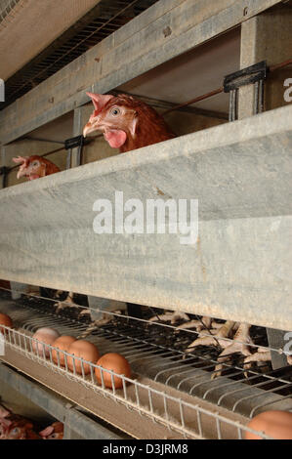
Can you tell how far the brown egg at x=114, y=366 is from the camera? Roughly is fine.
1009 mm

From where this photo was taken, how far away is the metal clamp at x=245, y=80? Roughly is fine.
921 mm

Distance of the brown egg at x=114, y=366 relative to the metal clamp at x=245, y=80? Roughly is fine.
435 mm

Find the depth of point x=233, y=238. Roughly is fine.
890 mm

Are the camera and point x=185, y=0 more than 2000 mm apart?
No

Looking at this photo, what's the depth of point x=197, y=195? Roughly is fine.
903 mm

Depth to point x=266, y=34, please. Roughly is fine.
922 mm

